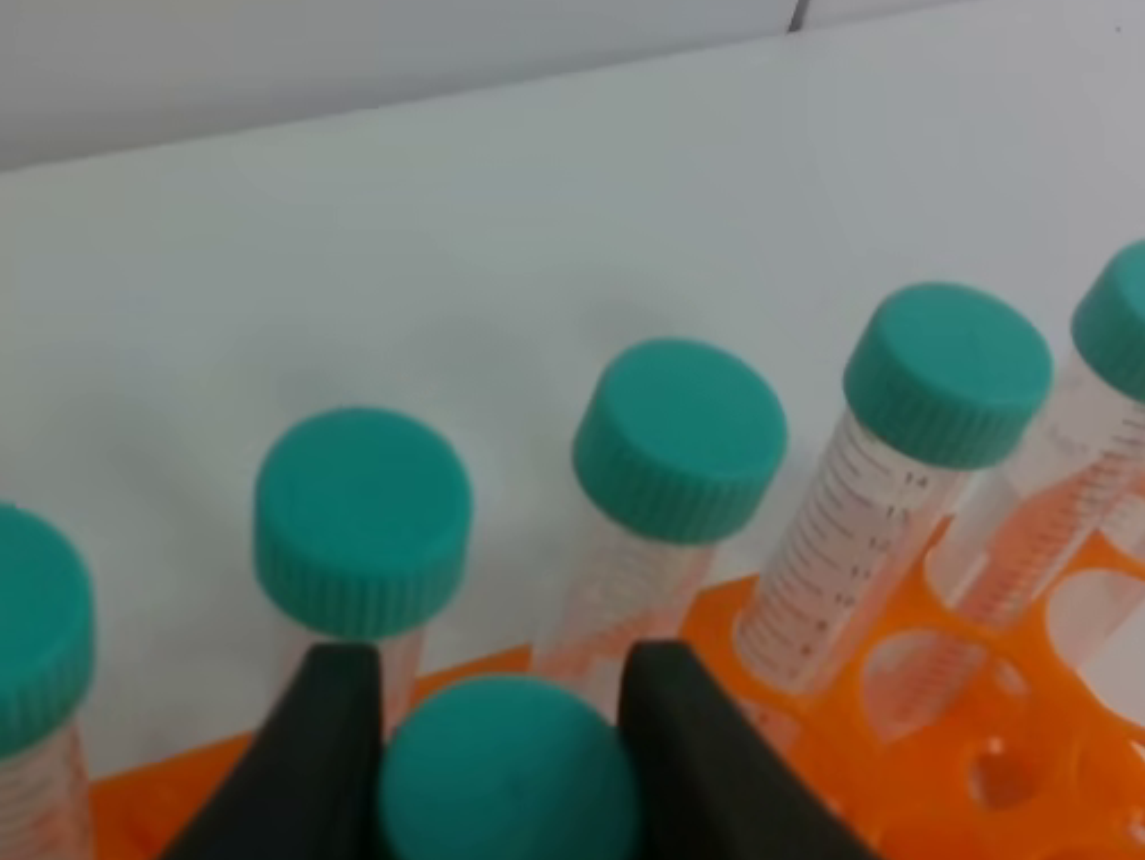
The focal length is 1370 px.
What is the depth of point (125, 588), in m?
0.27
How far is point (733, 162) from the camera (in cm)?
40.2
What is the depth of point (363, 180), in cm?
36.6
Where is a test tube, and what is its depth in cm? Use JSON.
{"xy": [509, 804], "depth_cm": 10.3}
